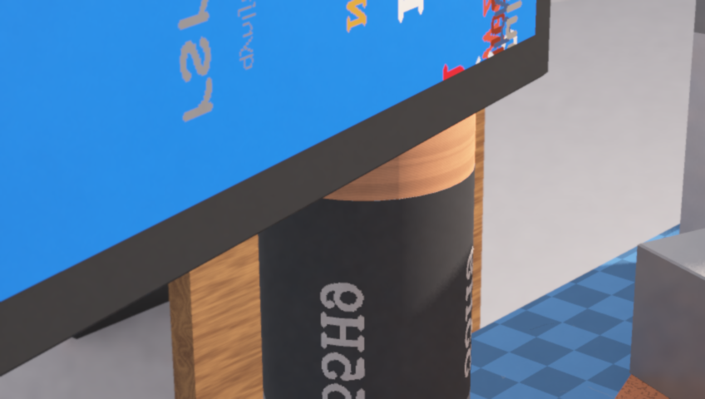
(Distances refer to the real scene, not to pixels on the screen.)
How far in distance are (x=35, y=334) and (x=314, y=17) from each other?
0.261 ft

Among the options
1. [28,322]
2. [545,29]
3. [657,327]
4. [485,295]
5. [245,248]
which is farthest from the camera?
[485,295]

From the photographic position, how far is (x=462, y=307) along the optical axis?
1.331 feet

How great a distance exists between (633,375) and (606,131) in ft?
8.665

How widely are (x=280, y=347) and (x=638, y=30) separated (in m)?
3.595

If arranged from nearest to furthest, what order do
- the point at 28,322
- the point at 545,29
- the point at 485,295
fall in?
the point at 28,322 → the point at 545,29 → the point at 485,295

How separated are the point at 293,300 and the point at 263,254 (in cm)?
1.7

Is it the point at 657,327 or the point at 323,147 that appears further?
the point at 657,327

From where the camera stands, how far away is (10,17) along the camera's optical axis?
0.661 feet

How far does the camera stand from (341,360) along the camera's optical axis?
39.5cm

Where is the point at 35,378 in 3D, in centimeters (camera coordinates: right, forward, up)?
(-43.8, 210.3, -24.7)

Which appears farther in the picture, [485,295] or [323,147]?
[485,295]

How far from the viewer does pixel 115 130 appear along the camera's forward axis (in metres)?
0.224

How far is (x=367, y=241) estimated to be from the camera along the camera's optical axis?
382 millimetres

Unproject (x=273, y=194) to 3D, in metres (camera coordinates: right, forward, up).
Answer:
(-0.014, 0.265, 0.001)

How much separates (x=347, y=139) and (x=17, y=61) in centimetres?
9.0

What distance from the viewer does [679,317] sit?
48.3cm

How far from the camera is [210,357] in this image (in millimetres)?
1654

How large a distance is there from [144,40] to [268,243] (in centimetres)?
17.7

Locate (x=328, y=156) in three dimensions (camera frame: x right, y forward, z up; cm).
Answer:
(-0.4, 27.8, 0.8)

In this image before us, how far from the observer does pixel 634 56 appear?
365.6 cm

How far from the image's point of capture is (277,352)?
0.407 meters

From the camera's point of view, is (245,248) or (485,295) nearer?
(245,248)
